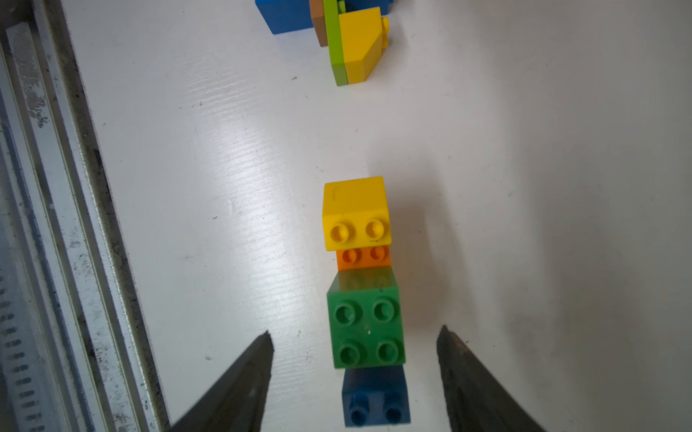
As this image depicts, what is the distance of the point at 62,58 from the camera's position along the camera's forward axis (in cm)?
21.2

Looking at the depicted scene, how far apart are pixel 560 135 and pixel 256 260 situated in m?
0.261

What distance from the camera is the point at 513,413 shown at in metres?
0.063

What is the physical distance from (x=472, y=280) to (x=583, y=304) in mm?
89

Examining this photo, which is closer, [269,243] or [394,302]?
[394,302]

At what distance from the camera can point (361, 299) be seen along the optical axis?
4.36 inches

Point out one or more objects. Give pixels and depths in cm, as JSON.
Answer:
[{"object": "yellow sloped brick", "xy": [354, 208], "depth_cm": 12.7}, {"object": "dark blue brick", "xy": [373, 396], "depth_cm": 11.9}, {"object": "green two-by-two brick", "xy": [365, 322], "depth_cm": 11.1}, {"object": "orange brick", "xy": [363, 257], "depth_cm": 14.0}]

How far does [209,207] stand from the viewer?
204 millimetres

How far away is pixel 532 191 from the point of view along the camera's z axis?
0.191 meters

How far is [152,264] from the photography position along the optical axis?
0.209 m

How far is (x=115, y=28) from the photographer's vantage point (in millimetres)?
204

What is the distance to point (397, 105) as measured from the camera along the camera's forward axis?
0.194m

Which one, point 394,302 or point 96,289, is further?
point 96,289

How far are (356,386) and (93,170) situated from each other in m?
0.273

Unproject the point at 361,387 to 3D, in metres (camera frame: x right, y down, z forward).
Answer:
(0.006, 0.083, 0.123)

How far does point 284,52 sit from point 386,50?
83mm

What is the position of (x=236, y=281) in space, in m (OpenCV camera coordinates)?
(-0.096, 0.054, 0.205)

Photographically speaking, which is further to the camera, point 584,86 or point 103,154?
point 103,154
